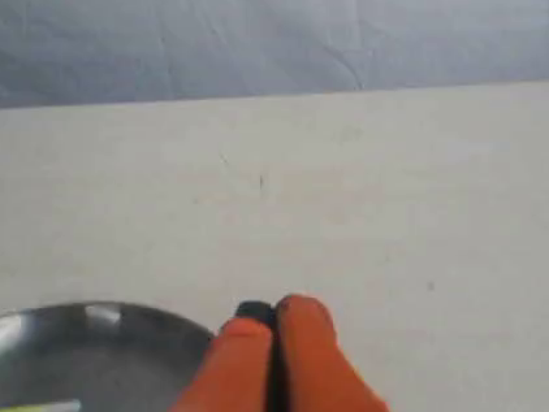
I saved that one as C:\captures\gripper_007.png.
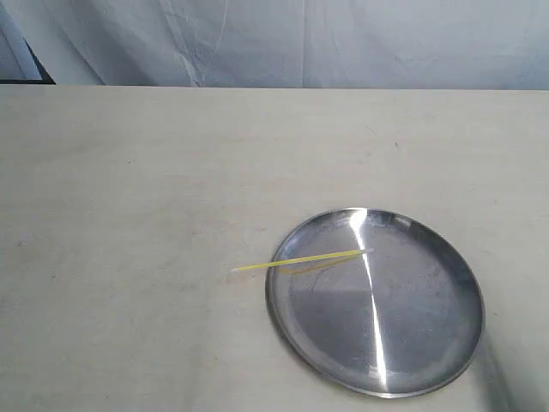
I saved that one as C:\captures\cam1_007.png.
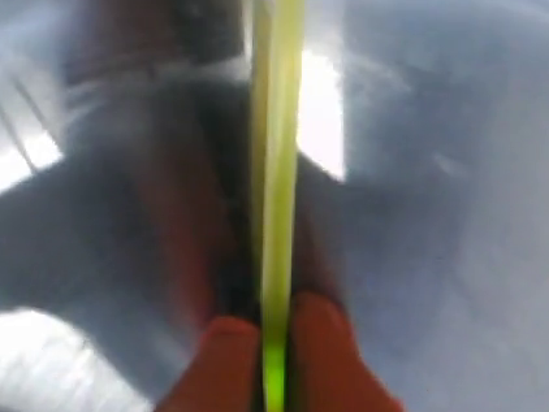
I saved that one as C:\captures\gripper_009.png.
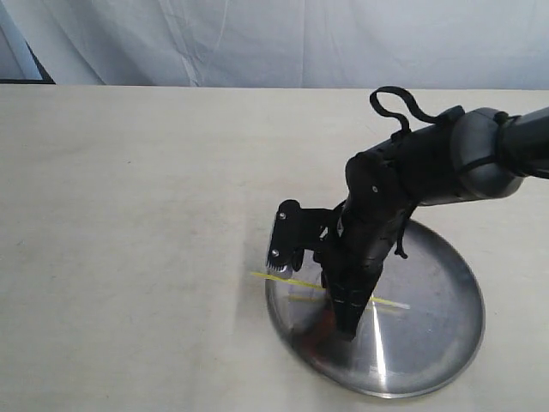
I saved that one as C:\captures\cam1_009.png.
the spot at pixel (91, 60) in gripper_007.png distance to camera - 82.0cm.
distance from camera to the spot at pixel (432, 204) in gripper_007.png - 49.2cm.
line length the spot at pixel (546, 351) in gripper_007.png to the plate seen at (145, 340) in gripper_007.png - 23.2cm.
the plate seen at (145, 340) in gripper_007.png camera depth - 39.4cm.
